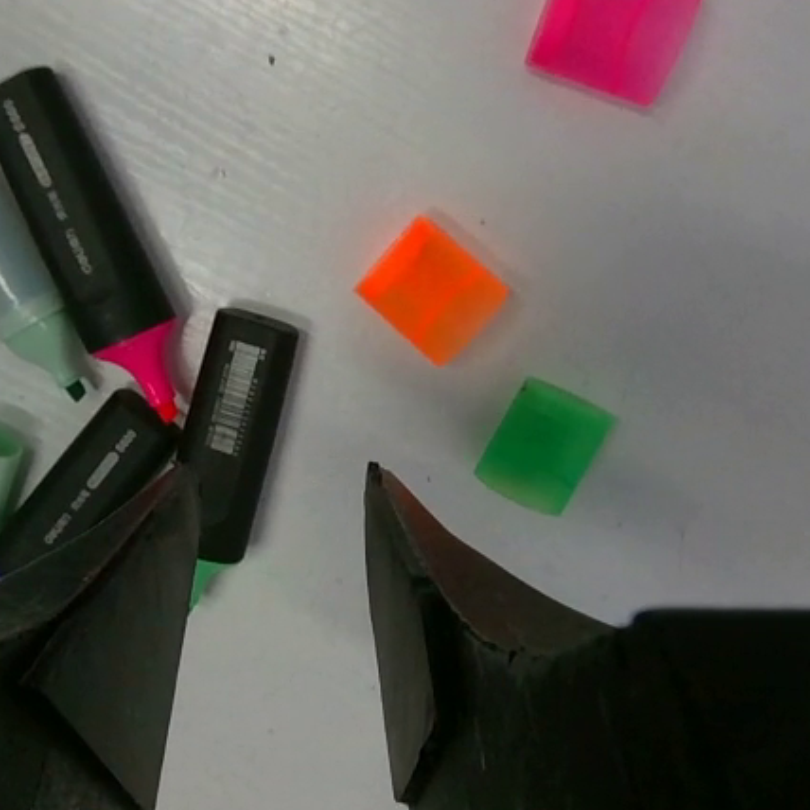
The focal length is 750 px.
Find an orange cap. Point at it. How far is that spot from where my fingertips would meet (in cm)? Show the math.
Where the fingertips would meet: pixel (277, 487), depth ≈ 14.9 cm
Orange cap: pixel (434, 294), depth ≈ 19.0 cm
Ahead = object depth − fingertip depth = 19.0 − 14.9 = 4.1 cm
Right of the fingertips ≈ 3.9 cm
Down from the fingertips ≈ -4.4 cm
Distance = √(ahead² + right² + down²) = √(4.1² + 3.9² + (-4.4)²) = 7.2 cm
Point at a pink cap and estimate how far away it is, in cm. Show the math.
Location: (616, 25)
Edges: (548, 1), (682, 48)
Size in pixels = √((682 − 548)² + (48 − 1)²) = 142 px
Actual size ≈ 3.2 cm
Distance = focal length × actual size / size in pixels = 750 × 3.2 / 142 = 16.9 cm
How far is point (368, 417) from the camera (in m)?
0.216
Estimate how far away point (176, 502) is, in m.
0.130
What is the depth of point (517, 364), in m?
0.204
